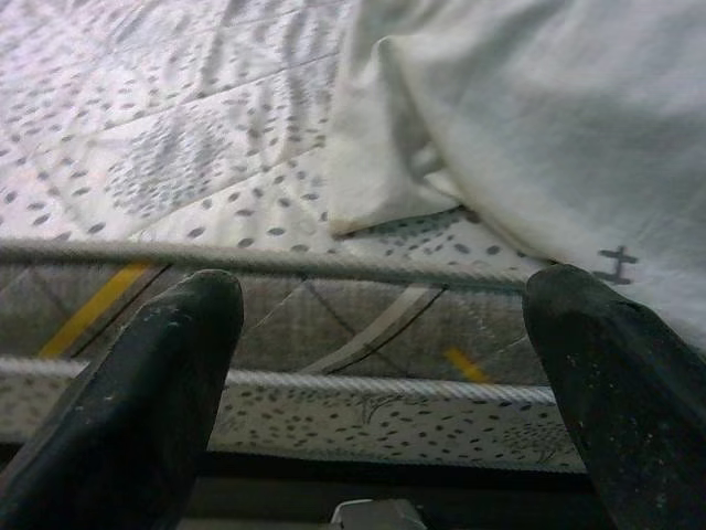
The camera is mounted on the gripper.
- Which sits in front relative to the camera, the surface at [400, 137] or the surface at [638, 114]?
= surface at [638, 114]
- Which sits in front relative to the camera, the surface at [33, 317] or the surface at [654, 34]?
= surface at [654, 34]
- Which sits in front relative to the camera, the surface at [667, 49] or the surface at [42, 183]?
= surface at [667, 49]
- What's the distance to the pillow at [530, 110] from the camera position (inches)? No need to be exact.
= 8
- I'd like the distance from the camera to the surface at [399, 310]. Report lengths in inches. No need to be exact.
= 9
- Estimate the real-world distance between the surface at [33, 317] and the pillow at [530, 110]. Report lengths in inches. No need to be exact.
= 11
